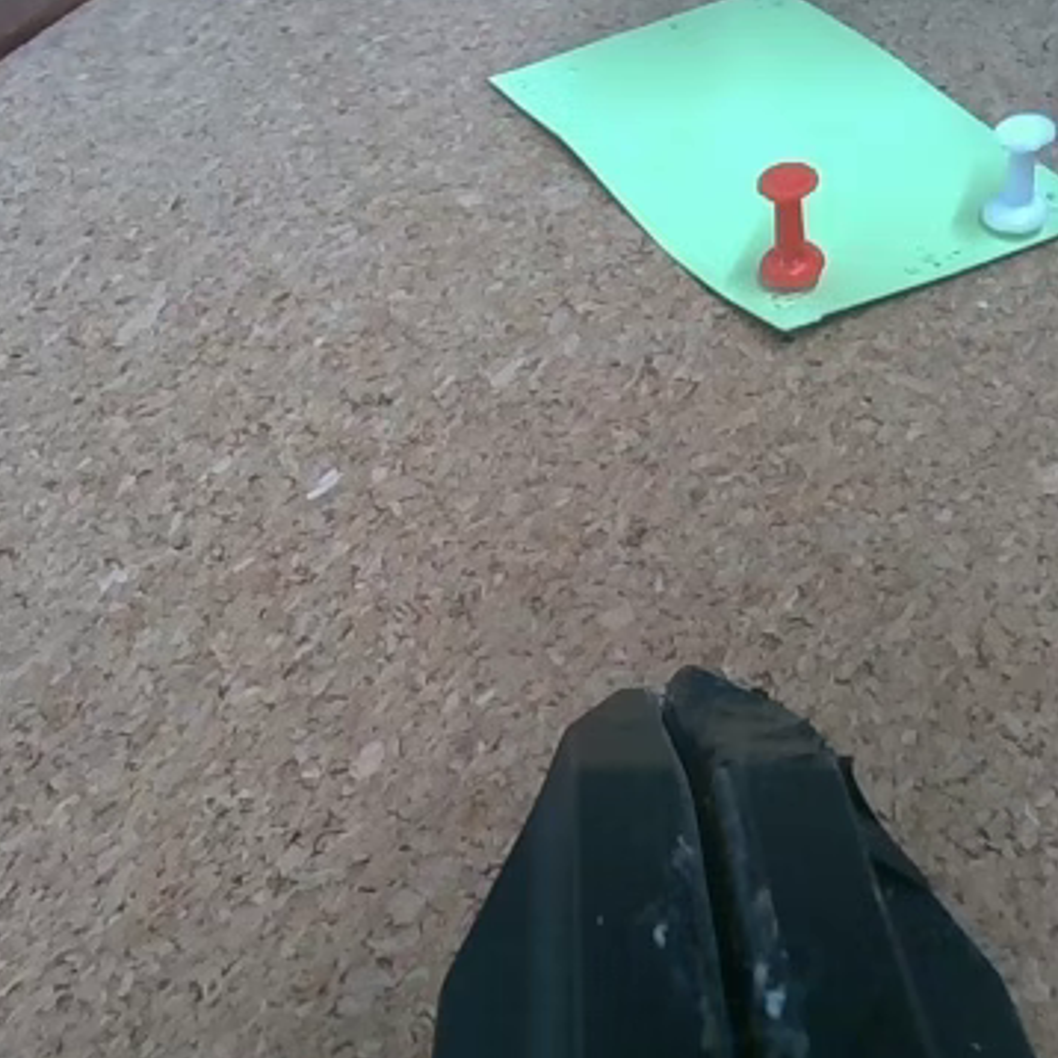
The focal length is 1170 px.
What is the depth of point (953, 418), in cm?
12.7
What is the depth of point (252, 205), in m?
0.161
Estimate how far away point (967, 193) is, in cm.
15.0
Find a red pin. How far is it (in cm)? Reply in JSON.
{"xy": [787, 223], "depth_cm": 13.4}
